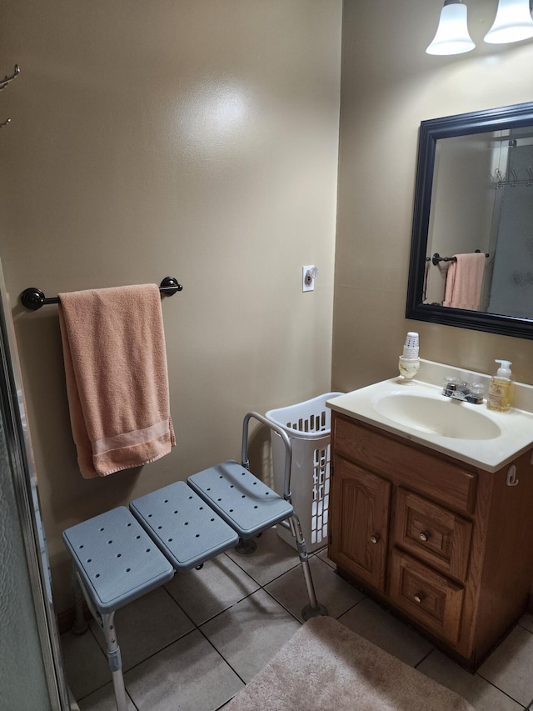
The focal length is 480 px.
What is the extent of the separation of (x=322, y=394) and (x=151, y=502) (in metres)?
0.95

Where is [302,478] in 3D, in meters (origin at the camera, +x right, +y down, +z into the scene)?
(0.14, 0.49, 1.89)

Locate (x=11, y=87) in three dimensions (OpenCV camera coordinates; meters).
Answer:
(-0.66, -0.70, 1.24)

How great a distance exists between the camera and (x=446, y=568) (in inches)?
55.9

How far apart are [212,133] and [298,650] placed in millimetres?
1727

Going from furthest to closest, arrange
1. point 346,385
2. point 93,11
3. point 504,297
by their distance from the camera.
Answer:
point 346,385 → point 504,297 → point 93,11

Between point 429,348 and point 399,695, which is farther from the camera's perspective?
point 429,348

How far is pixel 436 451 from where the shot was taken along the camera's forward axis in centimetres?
137

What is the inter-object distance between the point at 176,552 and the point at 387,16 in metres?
1.96

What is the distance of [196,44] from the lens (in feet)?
5.03

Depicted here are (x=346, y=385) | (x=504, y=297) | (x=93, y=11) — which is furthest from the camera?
(x=346, y=385)

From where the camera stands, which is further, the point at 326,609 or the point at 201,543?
the point at 326,609

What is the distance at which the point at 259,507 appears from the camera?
1.57 meters

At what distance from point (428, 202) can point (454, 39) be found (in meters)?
0.49

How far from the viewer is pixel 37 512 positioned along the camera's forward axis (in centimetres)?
96

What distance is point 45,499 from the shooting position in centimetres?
153

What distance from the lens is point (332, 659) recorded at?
150cm

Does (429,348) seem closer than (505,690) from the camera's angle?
No

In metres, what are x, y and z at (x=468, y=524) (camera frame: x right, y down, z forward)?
(0.56, 0.47, 1.33)

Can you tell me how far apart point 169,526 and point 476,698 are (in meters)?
1.03

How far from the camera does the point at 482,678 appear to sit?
1450 millimetres

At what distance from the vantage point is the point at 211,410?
188 cm

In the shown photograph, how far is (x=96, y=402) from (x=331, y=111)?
1.46 m
